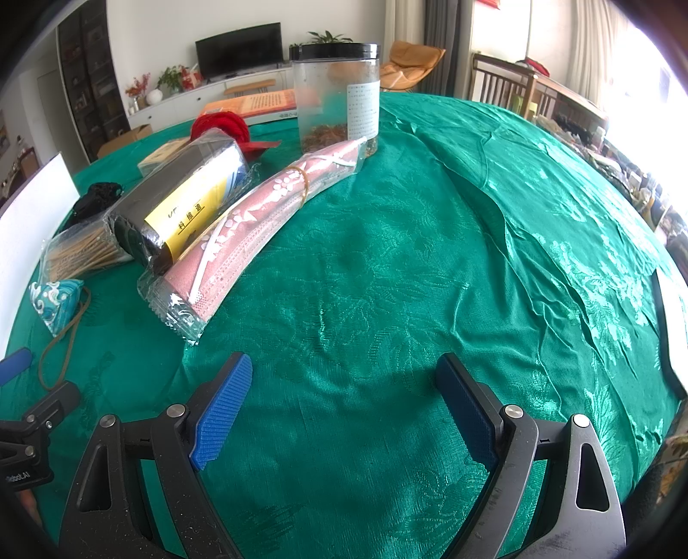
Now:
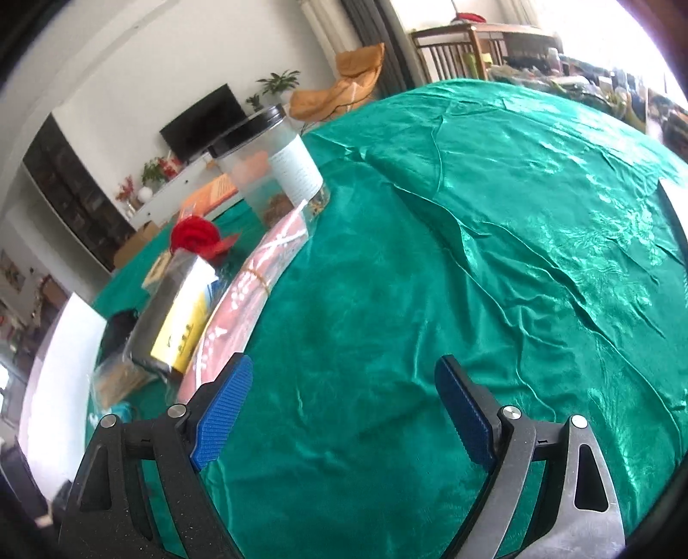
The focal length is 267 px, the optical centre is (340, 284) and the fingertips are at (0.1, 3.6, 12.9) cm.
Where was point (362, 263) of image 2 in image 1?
[407, 214]
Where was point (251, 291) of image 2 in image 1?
[293, 192]
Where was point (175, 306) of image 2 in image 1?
[192, 179]
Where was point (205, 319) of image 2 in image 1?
[221, 206]
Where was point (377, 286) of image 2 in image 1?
[421, 238]
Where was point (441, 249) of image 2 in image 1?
[482, 232]
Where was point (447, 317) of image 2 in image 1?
[485, 288]
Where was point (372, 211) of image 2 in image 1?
[420, 176]
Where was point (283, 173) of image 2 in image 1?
[355, 105]
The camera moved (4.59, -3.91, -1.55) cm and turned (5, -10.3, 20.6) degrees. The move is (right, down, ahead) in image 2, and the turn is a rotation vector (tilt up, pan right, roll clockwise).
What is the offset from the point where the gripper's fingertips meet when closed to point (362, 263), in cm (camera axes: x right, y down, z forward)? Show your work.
In image 1: (407, 214)
Lens distortion: small
With the camera's turn undone = (407, 214) rotated by (-5, 10.3, -20.6) degrees = (431, 207)
Parallax in x = 431 - 362 = 69 px
Pixels from centre = 431 - 340 = 91 px
Depth = (focal length · move right - pixels from centre · move ahead) / parallax = (267 · 4.59 - 91 · (-1.55)) / 69 = (1225.53 - (-141.05)) / 69 = 1366.58 / 69 = 19.8 cm
Right of the camera = (x - centre x) · depth / focal length = (362 - 340) · 19.8 / 267 = 1.6 cm
Down from the camera = (y - centre y) · depth / focal length = (263 - 284) · 19.8 / 267 = -1.6 cm
From the fingertips = (right, down, depth) - fingertips = (1.6, -1.6, 19.8) - (0.1, 3.6, 12.9) = (1.5, -5.2, 6.9) cm
If I closed now, would that point be between the fingertips? no
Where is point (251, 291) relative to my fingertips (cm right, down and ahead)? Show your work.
In image 1: (293, 192)
Lens distortion: small
With the camera's turn undone = (293, 192) rotated by (-5, 10.3, -20.6) degrees = (317, 232)
Parallax in x = 317 - 251 = 66 px
Pixels from centre = 317 - 340 = -23 px
Depth = (focal length · move right - pixels from centre · move ahead) / parallax = (267 · 4.59 - (-23) · (-1.55)) / 66 = (1225.53 - 35.65) / 66 = 1189.88 / 66 = 18.0 cm
Right of the camera ≈ -6.3 cm
Down from the camera ≈ 0.5 cm
From the fingertips = (right, down, depth) - fingertips = (-6.3, 0.5, 18.0) - (0.1, 3.6, 12.9) = (-6.4, -3.1, 5.1) cm
If I closed now, would that point be between the fingertips? no
